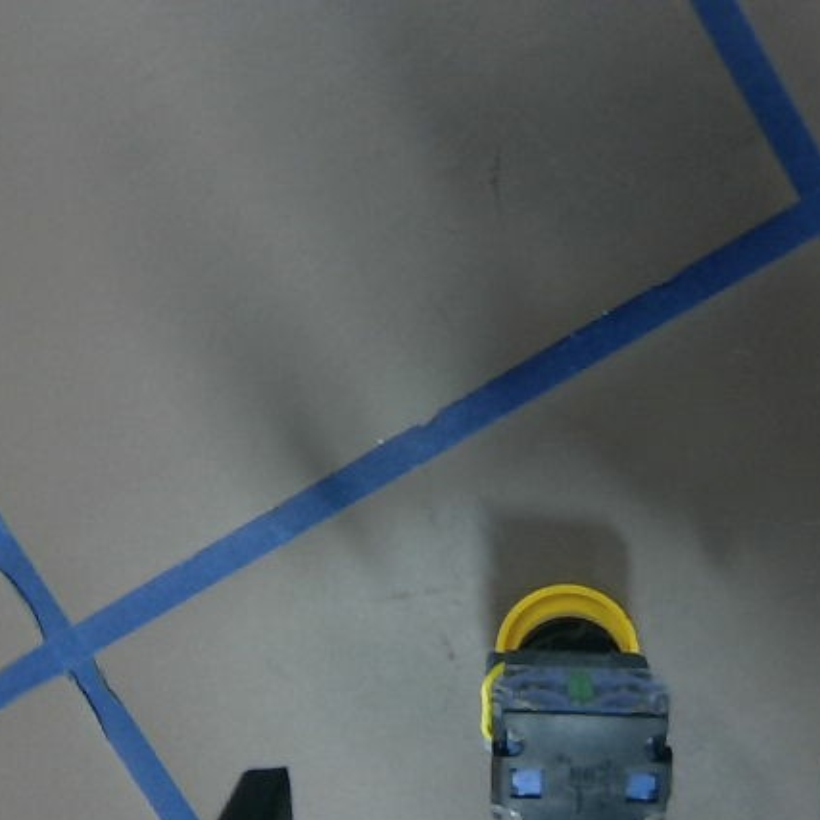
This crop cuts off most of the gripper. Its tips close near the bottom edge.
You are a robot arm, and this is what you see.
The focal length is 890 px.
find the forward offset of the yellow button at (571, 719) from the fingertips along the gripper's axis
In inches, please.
Close to 0.7 in.
